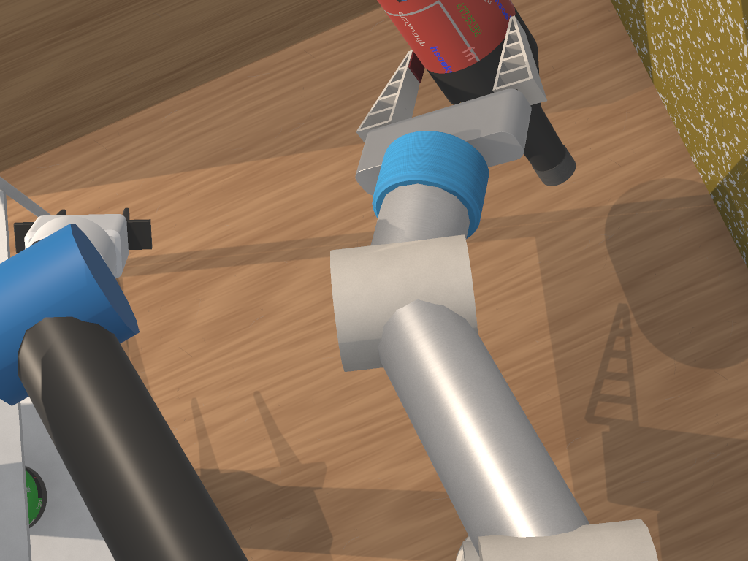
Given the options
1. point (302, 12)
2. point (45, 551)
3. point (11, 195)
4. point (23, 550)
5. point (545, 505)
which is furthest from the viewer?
point (302, 12)

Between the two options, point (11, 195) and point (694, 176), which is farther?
point (694, 176)

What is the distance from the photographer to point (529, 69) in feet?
2.56

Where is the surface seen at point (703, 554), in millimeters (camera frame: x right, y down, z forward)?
(313, 260, 1153)

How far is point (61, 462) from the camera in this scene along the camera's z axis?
1193 millimetres

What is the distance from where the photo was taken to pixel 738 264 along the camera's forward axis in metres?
1.20

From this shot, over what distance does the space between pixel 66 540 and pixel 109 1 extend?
53.4 centimetres

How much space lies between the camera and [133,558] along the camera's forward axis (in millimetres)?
609

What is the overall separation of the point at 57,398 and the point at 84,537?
0.56 metres

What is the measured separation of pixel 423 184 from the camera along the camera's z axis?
0.74m

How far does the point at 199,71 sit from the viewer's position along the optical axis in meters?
1.46

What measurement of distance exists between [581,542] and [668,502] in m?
0.62

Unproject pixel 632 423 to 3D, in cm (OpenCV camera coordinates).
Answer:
(25.1, 13.9, 117.8)

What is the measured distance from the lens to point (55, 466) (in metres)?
1.19

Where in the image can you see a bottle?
[472,63]

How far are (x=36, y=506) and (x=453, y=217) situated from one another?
61.6 centimetres

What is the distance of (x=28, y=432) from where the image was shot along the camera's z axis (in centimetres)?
120.0

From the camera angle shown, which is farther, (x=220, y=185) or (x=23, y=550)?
(x=220, y=185)
